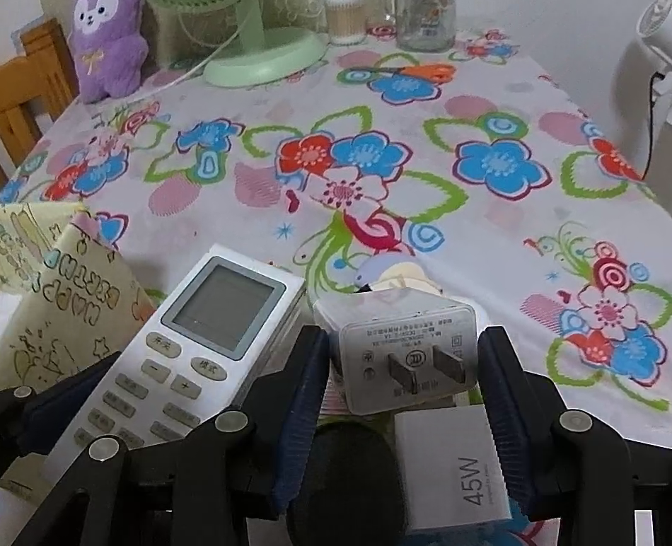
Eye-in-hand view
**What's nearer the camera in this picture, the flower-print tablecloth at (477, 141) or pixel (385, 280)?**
Pixel (385, 280), by the look of it.

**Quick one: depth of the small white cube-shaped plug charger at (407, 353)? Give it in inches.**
About 4.4 inches.

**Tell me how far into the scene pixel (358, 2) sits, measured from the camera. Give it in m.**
Its depth is about 0.511 metres.

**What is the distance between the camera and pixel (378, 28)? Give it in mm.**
Estimated at 585 millimetres.

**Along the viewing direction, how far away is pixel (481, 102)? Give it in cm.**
I'd estimate 40.0 centimetres.

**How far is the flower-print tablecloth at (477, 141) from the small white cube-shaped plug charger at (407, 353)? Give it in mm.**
Straight line: 300 millimetres.

